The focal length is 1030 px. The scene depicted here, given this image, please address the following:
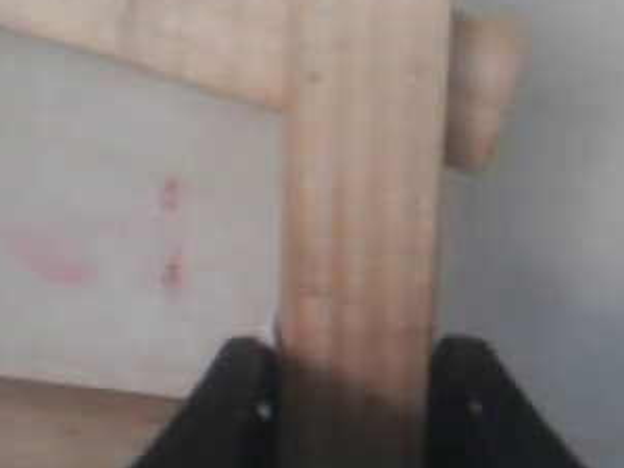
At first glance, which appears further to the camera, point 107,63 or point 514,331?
point 514,331

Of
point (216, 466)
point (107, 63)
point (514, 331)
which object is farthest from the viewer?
point (514, 331)

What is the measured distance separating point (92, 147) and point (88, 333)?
29mm

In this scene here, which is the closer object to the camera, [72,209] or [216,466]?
[216,466]

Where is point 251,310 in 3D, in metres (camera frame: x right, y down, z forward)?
(-0.009, 0.011, 0.158)

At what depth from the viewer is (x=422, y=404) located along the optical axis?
104mm

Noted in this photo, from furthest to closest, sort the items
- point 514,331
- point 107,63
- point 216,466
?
point 514,331
point 107,63
point 216,466

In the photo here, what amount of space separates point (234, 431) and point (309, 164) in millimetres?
27

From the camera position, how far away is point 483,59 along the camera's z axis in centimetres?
11.0

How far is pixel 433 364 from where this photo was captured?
0.109 metres

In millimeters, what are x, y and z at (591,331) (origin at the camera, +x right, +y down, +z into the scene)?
(45, 16, 167)

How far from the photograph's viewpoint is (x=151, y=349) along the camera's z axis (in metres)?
0.158

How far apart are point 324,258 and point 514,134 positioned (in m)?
0.061

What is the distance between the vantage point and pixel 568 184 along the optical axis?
158 mm

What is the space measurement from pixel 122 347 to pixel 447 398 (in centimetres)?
7.0

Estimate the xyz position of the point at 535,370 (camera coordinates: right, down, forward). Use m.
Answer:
(0.036, 0.022, 0.168)

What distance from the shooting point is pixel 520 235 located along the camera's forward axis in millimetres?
160

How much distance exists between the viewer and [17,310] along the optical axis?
0.502 feet

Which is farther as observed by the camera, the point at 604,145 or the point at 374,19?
the point at 604,145

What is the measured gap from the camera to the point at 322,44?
0.320 feet

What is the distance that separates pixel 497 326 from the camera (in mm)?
164

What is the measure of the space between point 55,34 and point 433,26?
48 mm

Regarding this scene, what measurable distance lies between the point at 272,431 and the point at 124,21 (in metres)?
0.051
